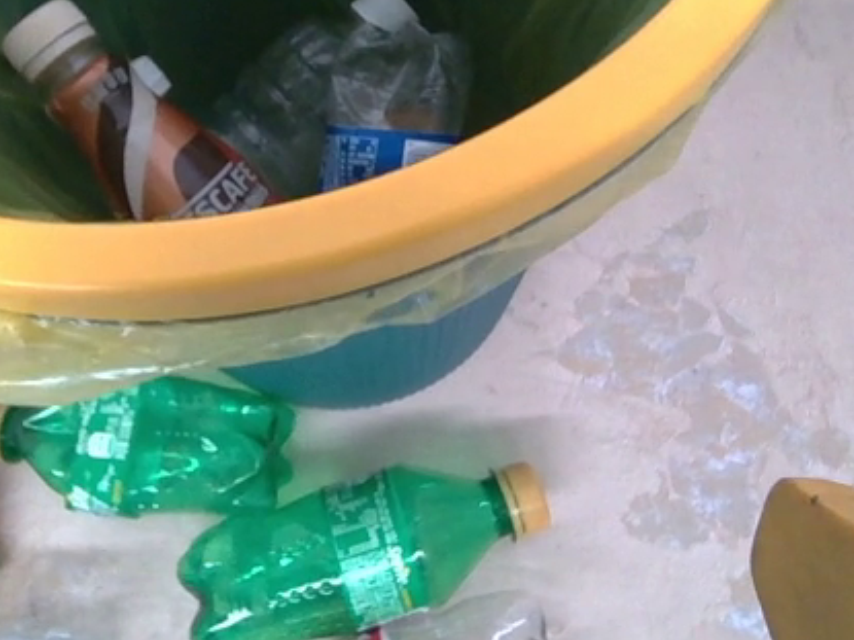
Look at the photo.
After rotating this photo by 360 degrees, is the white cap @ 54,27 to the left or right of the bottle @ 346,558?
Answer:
left
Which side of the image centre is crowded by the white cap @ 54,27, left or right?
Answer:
left
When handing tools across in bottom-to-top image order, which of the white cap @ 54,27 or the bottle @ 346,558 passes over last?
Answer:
the white cap
